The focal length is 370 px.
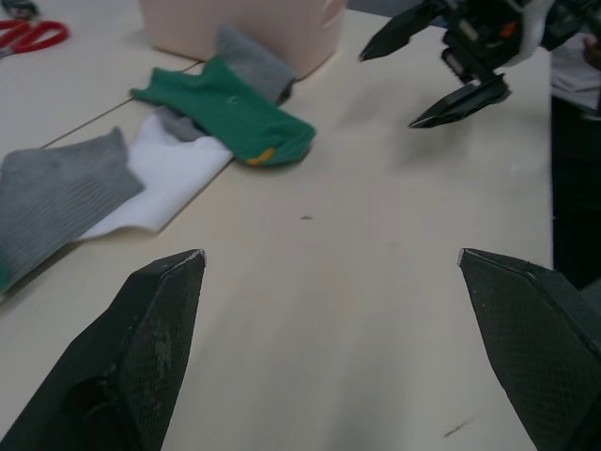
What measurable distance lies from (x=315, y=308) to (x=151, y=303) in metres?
0.148

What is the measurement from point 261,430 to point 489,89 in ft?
0.898

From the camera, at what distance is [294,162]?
1.013 ft

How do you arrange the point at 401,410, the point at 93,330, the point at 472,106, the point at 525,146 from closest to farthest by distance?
the point at 93,330, the point at 401,410, the point at 472,106, the point at 525,146

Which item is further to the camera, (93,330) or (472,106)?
(472,106)

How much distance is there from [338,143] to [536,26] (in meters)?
0.166

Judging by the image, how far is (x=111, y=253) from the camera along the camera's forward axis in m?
0.226

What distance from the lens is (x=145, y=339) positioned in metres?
0.063

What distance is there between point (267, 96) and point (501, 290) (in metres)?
0.324

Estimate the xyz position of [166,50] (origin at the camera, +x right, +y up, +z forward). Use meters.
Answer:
(-0.162, 0.209, 0.444)

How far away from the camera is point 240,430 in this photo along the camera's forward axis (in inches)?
6.27

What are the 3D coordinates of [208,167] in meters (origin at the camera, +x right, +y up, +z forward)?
(-0.069, 0.042, 0.279)

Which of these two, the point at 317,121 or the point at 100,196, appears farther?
the point at 317,121

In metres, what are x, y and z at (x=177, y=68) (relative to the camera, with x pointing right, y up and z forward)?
(-0.143, 0.179, 0.425)

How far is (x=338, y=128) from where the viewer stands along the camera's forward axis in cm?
35.0

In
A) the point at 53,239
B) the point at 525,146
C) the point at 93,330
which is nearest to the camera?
the point at 93,330

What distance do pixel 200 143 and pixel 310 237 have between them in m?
0.126

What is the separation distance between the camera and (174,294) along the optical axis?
0.076 m

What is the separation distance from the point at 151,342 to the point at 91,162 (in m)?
0.240

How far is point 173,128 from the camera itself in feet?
1.048

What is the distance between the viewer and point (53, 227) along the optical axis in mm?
221

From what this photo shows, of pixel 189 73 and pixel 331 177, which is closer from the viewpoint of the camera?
pixel 331 177

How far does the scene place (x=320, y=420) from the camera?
0.165m
